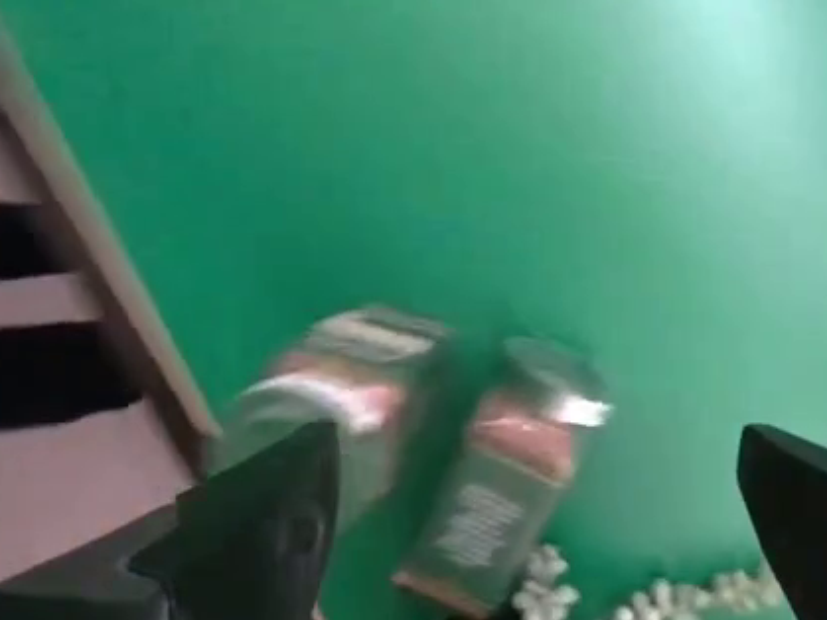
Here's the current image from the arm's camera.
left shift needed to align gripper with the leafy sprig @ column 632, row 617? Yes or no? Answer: No
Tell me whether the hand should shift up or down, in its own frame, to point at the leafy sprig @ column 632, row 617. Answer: down
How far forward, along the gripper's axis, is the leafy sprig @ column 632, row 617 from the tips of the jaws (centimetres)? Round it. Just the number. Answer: 13
